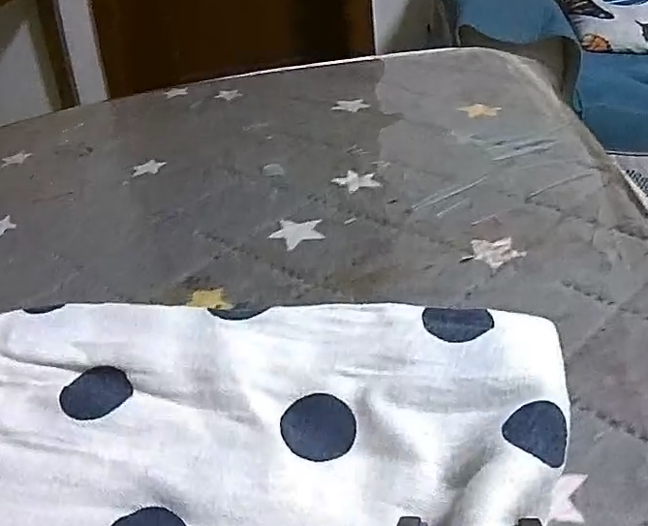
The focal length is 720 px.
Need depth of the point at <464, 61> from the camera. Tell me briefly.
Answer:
Estimated at 0.508 metres.
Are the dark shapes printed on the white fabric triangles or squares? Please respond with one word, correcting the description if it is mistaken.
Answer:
Circles
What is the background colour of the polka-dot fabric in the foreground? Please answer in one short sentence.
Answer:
The background of the fabric is white.
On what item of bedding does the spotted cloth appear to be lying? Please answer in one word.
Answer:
Mattress
